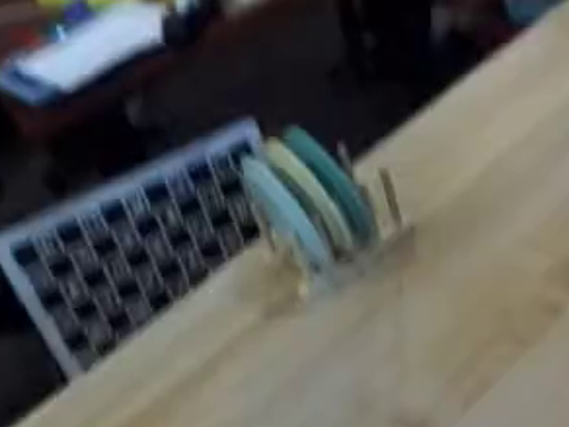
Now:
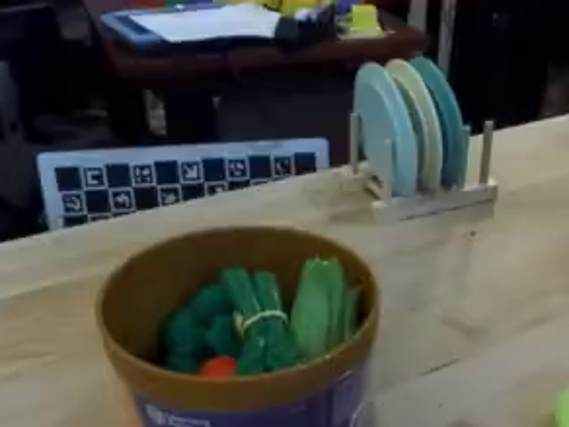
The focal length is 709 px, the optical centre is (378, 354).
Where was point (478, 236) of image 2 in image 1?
[406, 291]
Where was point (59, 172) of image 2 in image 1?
[15, 250]
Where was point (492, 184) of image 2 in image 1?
[406, 222]
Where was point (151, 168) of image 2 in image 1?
[98, 214]
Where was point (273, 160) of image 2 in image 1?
[211, 162]
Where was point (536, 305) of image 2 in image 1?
[474, 368]
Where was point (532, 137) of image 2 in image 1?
[438, 128]
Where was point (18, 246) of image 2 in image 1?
out of view
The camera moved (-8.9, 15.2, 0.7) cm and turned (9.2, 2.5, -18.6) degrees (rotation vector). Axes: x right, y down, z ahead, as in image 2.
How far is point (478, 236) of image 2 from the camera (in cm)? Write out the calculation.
Match in image 1: (406, 291)
Lens distortion: small
Corrected for the turn = (406, 291) rotated by (-9.2, -2.5, 18.6) degrees = (376, 410)
Shift in y = 410 - 236 = 174 px
Pixels from centre = 410 - 354 = 56 px
Depth = (focal length * move down - pixels from centre * move ahead) / shift = (709 * 15.2 - 56 * 0.7) / 174 = (10776.8 - 39.2) / 174 = 10737.6 / 174 = 61.7 cm
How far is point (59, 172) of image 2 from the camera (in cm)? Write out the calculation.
Match in image 1: (15, 250)
Lens distortion: small
Corrected for the turn = (15, 250) rotated by (-9.2, -2.5, 18.6) degrees = (19, 247)
Shift in y = 247 - 172 = 75 px
Pixels from centre = 247 - 354 = -107 px
Depth = (focal length * move down - pixels from centre * move ahead) / shift = (709 * 15.2 - (-107) * 0.7) / 75 = (10776.8 - (-74.9)) / 75 = 10851.7 / 75 = 144.7 cm
